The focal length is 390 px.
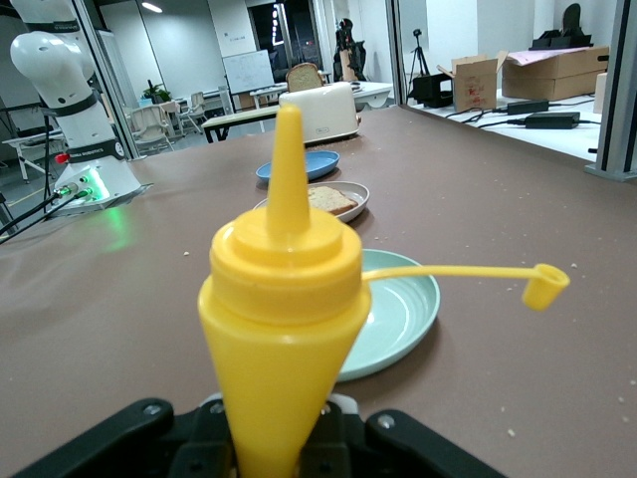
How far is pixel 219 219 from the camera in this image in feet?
2.362

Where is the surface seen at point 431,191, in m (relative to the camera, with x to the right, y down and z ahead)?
(0.189, -0.084, 0.658)

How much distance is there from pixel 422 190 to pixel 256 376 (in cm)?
63.0

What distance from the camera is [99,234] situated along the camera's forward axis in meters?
0.767

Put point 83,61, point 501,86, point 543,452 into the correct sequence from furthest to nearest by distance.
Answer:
point 501,86 > point 83,61 > point 543,452

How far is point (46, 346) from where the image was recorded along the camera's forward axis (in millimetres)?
428

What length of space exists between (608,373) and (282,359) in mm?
290

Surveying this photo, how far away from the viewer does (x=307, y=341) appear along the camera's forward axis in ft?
0.258

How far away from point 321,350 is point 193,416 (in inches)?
2.27

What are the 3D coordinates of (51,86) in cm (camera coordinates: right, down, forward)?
(-59.7, -34.2, 84.4)

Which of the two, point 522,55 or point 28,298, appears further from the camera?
point 522,55

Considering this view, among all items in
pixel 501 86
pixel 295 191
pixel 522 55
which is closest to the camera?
pixel 295 191

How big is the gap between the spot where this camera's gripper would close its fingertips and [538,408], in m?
0.187

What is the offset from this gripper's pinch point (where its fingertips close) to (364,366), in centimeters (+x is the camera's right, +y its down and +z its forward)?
(4.2, 3.2, 11.4)

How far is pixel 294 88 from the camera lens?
121.5 centimetres

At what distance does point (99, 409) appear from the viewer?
0.325 meters

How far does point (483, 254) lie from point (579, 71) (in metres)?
1.079

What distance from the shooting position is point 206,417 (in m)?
0.113

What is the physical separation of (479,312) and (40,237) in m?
0.883

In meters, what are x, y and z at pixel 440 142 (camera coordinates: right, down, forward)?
(0.297, -0.243, 0.956)

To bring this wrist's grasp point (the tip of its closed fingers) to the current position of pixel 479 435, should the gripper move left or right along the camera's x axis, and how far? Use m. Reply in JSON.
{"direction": "right", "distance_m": 0.112}

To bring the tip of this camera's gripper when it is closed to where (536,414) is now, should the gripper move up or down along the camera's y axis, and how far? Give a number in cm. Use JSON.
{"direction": "down", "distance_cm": 5.4}

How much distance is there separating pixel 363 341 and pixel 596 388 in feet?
0.553

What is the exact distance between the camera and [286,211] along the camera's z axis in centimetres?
8.1

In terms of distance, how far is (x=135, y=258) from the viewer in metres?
0.617

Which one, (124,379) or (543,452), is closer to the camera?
(543,452)

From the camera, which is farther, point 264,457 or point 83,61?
point 83,61
